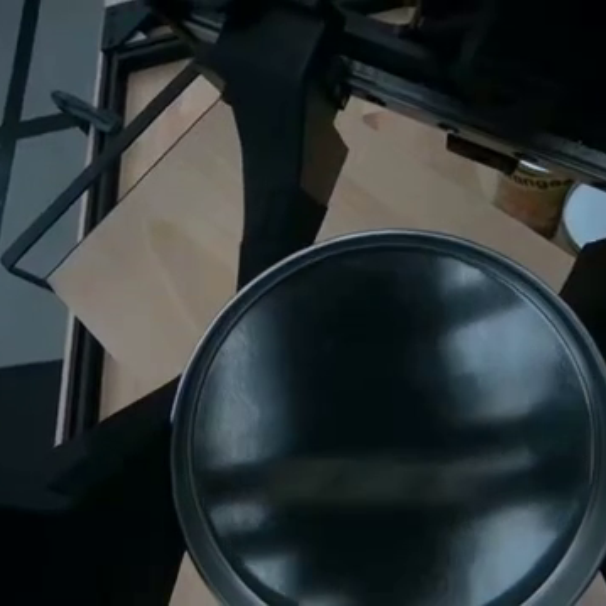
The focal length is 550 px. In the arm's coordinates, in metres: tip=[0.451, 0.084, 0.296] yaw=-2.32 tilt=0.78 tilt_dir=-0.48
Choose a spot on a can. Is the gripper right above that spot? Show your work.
Can: pixel (532, 189)
Spot straight below the gripper: (393, 403)
Offset right in the image ≈ 0.060 m
Offset up in the image ≈ 0.183 m
Image right, in the arm's axes = (cos(yaw), sin(yaw)) = (cos(-2.32), sin(-2.32)) = (-0.681, -0.732)
Image up, in the arm's axes = (-sin(yaw), cos(yaw)) = (0.732, -0.681)
Move = offset right × image right + offset up × image up = 0.060 × (-0.681, -0.732) + 0.183 × (0.732, -0.681) = (0.093, -0.169) m
Goal = tip + move = (0.451, 0.084) + (0.093, -0.169) = (0.544, -0.085) m
Length of the move = √(0.093² + (-0.169)²) = 0.193 m
Lined up (within 0.02 m)? 0.193 ≥ 0.02, so no
